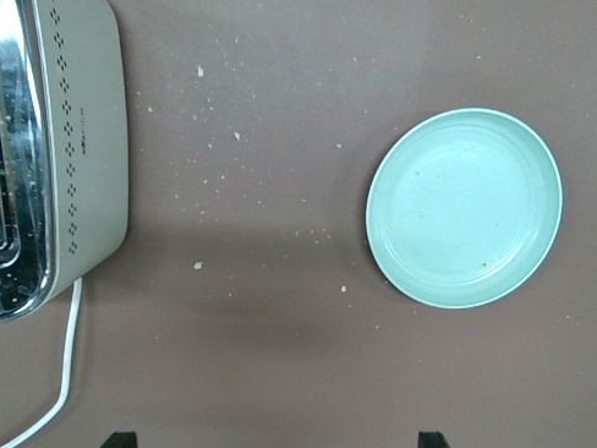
Query: To get the mint-green plate at pixel (465,207) onto the toaster, is the required image direction down or up?
Result: up
Query: Answer right or left: where is the toaster relative to the mint-green plate at pixel (465,207) in the photo?
Result: left
Query: If a person carried the mint-green plate at pixel (465,207) to the toaster, would they be moving it farther from the camera or closer to the camera?
Result: closer
Query: Can you confirm whether the mint-green plate at pixel (465,207) is narrower than 11 cm? Reply YES or NO.
Result: NO
